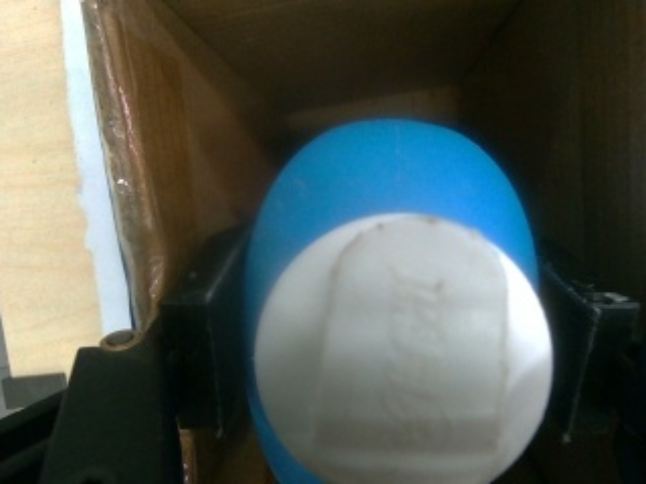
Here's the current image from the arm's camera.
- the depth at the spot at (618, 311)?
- Maybe 6.7 cm.
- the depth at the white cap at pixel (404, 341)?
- Maybe 6.3 cm.
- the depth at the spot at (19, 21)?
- Maybe 27.2 cm.
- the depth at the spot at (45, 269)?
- Maybe 28.3 cm.
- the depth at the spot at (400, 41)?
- Maybe 15.0 cm.
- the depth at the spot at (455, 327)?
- Maybe 6.3 cm.
